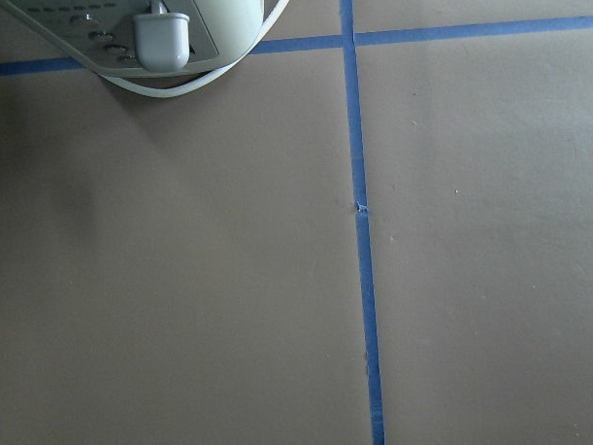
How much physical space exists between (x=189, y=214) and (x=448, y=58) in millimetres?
241

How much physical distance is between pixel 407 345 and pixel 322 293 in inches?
3.13

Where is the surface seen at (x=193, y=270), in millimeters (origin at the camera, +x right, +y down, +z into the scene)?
(-82, 38, 361)

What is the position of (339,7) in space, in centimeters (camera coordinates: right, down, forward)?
(3.4, -17.1, 35.8)

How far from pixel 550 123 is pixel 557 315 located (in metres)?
0.154

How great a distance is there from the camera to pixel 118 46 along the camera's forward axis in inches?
10.44

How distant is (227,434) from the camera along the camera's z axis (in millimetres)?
363

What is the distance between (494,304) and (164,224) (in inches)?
10.71

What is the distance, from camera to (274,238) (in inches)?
14.22

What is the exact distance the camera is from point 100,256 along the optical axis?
359mm

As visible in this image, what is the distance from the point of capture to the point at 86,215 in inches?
14.12

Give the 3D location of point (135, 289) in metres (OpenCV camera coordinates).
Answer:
(-0.129, 0.053, 0.360)

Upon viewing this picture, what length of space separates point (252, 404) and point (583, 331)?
0.273 m

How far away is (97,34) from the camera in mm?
247

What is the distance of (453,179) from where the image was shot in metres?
0.362

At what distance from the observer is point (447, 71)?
0.360 metres

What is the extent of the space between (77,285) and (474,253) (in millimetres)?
319

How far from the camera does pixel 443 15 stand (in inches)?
14.15
